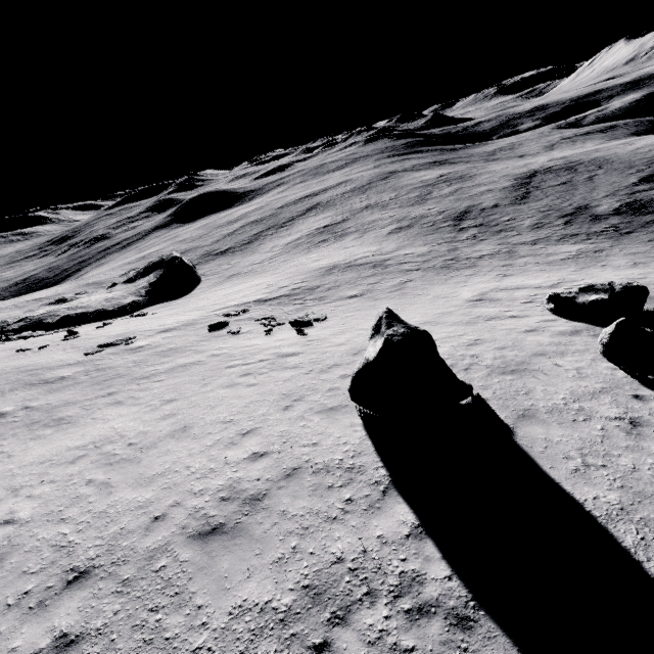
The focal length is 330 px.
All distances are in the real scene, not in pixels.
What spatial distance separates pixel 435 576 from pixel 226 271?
174 ft

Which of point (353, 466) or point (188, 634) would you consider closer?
point (188, 634)

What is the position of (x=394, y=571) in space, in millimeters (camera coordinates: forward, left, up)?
(5184, -1077, -3880)

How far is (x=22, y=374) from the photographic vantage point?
16609 millimetres

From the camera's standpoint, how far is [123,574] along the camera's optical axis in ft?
18.9

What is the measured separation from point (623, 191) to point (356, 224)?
105ft

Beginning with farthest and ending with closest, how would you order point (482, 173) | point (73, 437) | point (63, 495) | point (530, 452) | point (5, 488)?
point (482, 173) > point (73, 437) > point (5, 488) > point (63, 495) > point (530, 452)

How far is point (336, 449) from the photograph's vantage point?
780 cm

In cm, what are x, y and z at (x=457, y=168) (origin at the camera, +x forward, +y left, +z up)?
(7656, -3051, 3720)

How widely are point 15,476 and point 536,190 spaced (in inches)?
2081

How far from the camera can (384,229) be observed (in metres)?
44.0

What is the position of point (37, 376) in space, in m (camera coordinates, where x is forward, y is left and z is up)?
(15.99, 14.17, -2.42)

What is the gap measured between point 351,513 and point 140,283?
1897 inches

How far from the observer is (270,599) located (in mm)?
5086

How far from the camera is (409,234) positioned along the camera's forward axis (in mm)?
38906

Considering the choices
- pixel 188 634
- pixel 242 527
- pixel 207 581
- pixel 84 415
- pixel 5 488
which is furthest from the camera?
pixel 84 415

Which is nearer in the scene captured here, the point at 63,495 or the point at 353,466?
the point at 353,466

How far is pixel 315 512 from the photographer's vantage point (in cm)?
634

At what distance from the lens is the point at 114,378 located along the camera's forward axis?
1423 centimetres

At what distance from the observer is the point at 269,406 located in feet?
32.9

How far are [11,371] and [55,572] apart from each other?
16.5m

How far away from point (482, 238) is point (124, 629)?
118 ft

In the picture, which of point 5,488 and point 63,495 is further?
point 5,488
